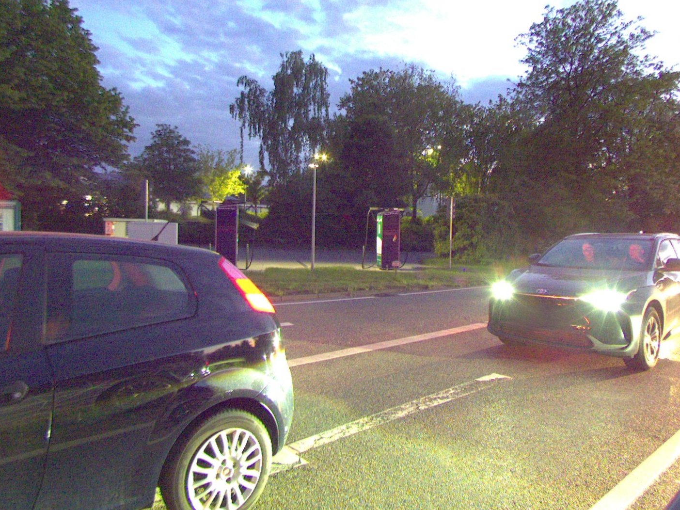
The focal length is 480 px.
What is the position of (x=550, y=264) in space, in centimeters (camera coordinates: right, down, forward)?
(304, 13, 707)

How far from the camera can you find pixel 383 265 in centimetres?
1867

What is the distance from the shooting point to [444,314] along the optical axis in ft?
30.8

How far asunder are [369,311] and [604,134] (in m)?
32.9

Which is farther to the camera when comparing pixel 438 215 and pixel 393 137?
pixel 393 137

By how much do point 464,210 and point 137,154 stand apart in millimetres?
34524

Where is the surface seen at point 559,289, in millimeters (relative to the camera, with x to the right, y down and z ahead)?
(2601, 395, 5827)

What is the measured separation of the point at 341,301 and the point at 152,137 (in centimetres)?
4079

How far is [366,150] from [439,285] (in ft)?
79.1

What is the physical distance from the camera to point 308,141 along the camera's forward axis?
36.3m

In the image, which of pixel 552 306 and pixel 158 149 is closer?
pixel 552 306

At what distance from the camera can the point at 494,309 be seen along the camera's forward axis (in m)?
6.67

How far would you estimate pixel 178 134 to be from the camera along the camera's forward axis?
45.3 metres

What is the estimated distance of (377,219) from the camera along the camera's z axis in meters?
19.3

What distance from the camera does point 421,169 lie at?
4224 cm

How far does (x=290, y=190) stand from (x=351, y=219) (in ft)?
16.5

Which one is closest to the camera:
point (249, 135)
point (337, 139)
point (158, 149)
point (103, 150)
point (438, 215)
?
point (103, 150)

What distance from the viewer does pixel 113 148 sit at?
2312 centimetres

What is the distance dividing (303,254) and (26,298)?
27550mm

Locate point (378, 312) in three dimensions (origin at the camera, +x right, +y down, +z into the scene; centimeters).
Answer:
(75, 109, 951)

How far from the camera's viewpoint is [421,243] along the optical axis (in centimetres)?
3972

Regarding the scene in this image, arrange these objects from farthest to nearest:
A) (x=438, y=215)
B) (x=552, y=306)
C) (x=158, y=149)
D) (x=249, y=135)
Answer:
(x=158, y=149) > (x=249, y=135) > (x=438, y=215) > (x=552, y=306)

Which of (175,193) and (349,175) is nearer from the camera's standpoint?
(349,175)
